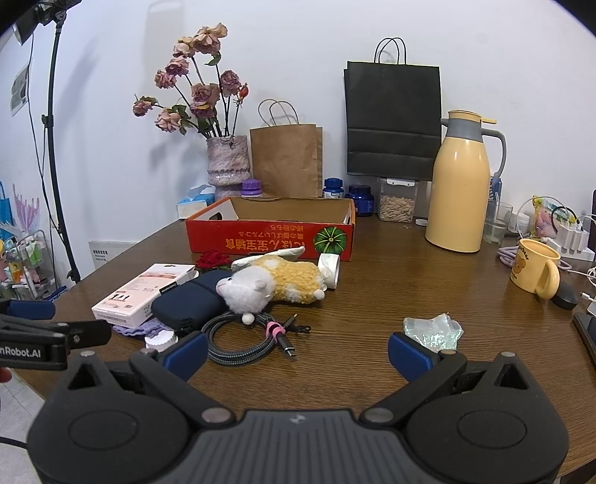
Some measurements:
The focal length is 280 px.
<question>When you look at this picture and think about how far things are from the camera, which would you say is nearer, point [435, 403] or point [114, 248]?</question>
<answer>It looks like point [435, 403] is nearer.</answer>
<question>Could you estimate how far point [206, 384] is from the camera?</question>
<answer>I'd say 24.2 centimetres.</answer>
<question>Looking at this photo, what's the depth of point [390, 211]?</question>
<answer>It's about 71.3 centimetres away.</answer>
<question>Given point [173, 410] and point [202, 308], return the one farther from the camera.</question>
<answer>Point [202, 308] is further.</answer>
<question>Can you tell if point [405, 157] is more than 30 centimetres away from the camera?</question>
<answer>Yes.</answer>
<question>What's the straight distance from point [405, 157] over to point [114, 248]?</question>
<answer>Roughly 124.9 centimetres in a straight line.</answer>
